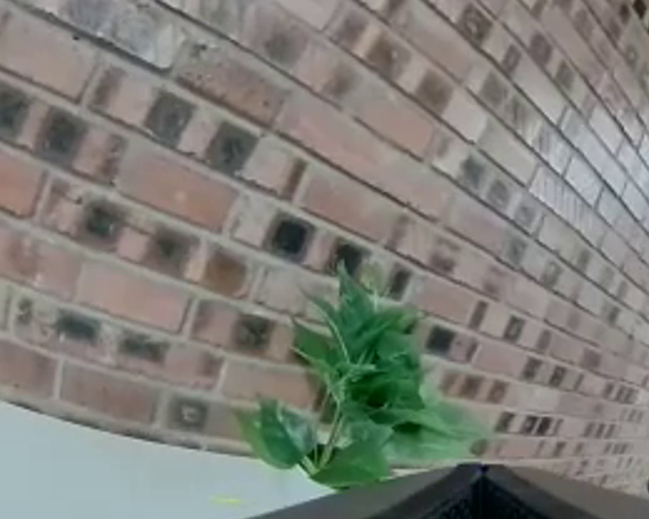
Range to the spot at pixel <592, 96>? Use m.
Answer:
Depth: 0.529 m.
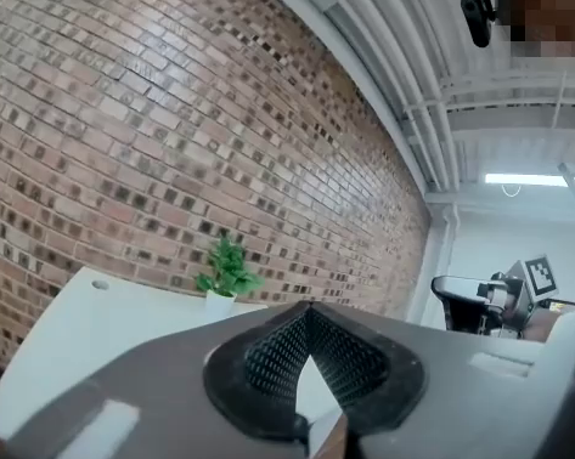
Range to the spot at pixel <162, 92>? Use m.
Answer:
Depth: 0.510 m.
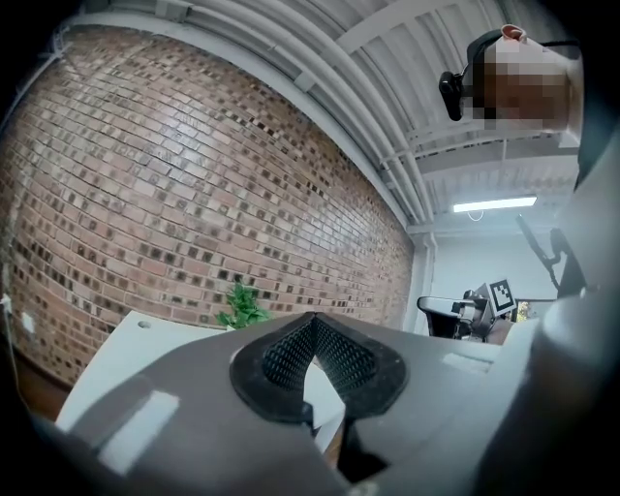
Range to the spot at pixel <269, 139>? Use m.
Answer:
Depth: 0.801 m.
